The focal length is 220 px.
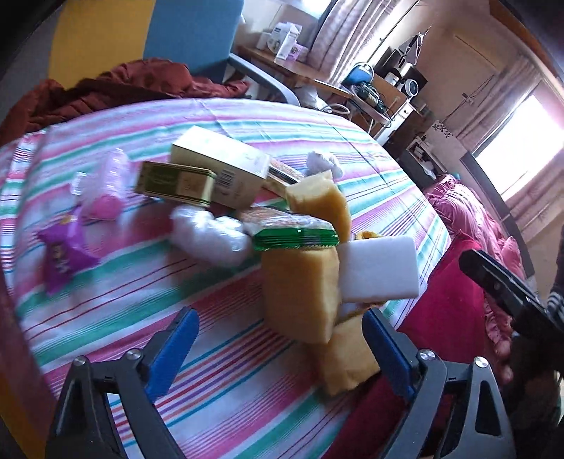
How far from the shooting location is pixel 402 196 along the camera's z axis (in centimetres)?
47.0

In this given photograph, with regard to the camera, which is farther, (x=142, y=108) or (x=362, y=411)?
(x=142, y=108)

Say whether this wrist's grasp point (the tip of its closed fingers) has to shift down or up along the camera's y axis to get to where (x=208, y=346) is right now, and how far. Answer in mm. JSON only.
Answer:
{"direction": "down", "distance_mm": 42}

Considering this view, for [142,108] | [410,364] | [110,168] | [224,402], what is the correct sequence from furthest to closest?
[142,108] → [110,168] → [224,402] → [410,364]

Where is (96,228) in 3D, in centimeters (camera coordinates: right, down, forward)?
(-17.3, -1.7, 14.8)

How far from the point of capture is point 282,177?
0.264m

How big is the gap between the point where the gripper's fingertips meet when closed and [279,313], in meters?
0.033

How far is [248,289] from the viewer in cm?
18.9

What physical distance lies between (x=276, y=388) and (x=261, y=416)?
2.8 cm

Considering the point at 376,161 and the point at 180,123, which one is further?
the point at 376,161

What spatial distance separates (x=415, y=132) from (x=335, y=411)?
9.590 ft

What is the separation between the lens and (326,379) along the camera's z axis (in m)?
0.151

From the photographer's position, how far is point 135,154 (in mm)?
209

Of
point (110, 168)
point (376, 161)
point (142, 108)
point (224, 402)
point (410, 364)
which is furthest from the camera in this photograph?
point (376, 161)

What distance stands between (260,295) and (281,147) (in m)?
0.262

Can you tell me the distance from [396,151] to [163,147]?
2.787m

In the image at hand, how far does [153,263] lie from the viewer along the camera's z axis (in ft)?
0.535

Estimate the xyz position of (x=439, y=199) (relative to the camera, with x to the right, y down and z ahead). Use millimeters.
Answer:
(756, -225, 811)

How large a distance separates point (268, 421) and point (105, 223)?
22.6 cm

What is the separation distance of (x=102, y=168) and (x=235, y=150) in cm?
14.1

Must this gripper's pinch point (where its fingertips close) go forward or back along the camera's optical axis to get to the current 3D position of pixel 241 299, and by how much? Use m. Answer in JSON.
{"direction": "forward", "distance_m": 0.051}

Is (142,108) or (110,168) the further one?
(142,108)

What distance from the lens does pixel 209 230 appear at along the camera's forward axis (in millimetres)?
159

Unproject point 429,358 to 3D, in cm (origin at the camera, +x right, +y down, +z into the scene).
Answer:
(5.7, 4.3, 6.0)

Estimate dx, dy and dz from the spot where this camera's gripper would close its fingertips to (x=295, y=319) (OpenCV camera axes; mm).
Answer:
(11, 19, 23)

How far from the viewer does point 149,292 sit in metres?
0.150

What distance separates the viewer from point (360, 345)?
0.161 m
